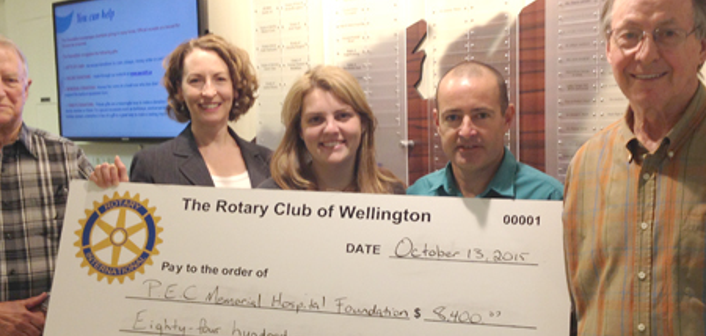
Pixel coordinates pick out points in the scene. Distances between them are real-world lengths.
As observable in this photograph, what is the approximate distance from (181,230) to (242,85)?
73cm

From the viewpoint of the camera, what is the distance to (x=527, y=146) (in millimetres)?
2091

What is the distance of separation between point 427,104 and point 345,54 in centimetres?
42

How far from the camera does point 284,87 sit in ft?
8.35

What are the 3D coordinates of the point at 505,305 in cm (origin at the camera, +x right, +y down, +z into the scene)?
(35, 32, 130)

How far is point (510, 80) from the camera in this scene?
2097 millimetres

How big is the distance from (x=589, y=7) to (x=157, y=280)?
5.33 ft

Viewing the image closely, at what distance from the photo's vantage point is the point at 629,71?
3.69 feet

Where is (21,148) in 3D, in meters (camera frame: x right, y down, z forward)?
(-1.07, -0.06, 1.89)

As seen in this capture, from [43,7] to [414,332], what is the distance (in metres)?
3.16

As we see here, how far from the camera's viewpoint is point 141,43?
294 centimetres

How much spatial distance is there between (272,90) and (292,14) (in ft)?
1.10

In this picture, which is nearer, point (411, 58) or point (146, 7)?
point (411, 58)

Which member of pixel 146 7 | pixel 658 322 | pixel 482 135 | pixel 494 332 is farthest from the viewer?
pixel 146 7

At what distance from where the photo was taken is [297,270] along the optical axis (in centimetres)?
144

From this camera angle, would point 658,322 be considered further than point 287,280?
No

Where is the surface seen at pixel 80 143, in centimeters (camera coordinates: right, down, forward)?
(-157, -14, 337)

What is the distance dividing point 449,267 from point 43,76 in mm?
3120

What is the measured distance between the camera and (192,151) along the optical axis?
6.67ft

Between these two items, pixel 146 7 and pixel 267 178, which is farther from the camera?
pixel 146 7

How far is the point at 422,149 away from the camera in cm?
228

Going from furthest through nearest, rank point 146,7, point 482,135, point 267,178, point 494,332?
point 146,7, point 267,178, point 482,135, point 494,332

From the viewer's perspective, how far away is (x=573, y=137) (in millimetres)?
2007
